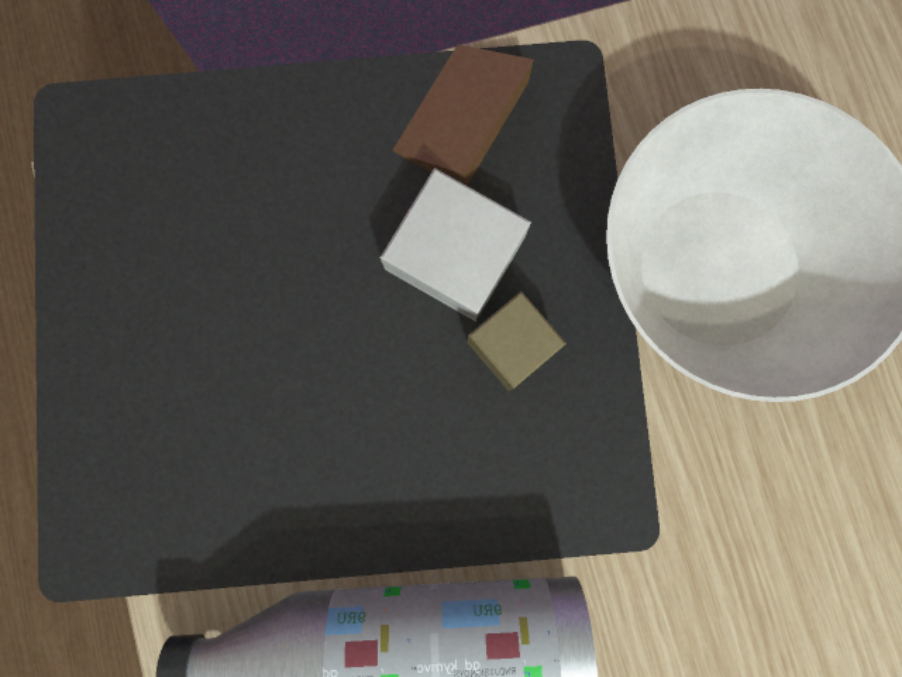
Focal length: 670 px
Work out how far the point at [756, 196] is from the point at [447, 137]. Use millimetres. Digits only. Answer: 171
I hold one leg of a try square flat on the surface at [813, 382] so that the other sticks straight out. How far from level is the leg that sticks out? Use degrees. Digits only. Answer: 22
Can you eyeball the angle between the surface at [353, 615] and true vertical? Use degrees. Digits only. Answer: 37
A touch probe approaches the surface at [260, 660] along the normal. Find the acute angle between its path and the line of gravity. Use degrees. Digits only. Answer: 33
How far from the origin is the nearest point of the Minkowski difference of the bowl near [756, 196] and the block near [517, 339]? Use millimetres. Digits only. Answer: 33
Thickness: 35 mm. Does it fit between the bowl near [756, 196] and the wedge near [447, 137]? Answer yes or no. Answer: yes
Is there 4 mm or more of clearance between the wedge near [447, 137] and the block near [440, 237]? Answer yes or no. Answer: yes
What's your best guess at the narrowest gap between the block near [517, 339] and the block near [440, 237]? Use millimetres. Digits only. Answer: 6
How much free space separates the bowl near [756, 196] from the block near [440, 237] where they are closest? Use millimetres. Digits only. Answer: 41
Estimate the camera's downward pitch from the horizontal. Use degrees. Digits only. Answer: 83
